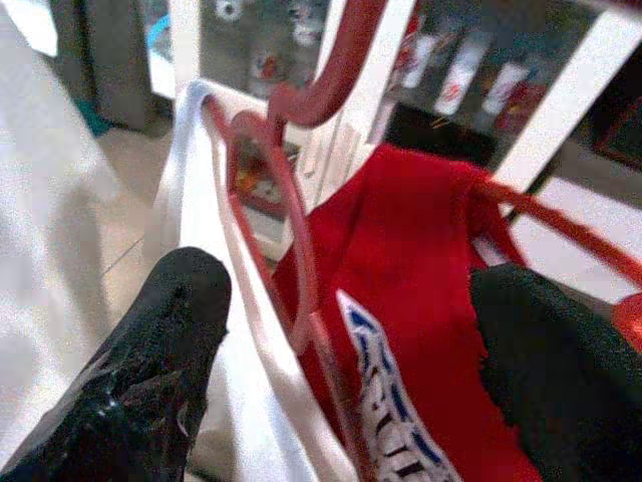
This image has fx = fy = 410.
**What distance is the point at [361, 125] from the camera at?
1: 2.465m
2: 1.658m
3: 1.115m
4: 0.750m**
4

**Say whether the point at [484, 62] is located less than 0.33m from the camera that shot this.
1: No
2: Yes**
1

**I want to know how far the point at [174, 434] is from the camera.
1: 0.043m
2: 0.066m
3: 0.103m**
2

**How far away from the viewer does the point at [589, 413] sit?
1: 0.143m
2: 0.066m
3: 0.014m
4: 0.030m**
2

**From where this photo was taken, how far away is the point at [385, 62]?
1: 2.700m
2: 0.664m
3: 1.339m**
2

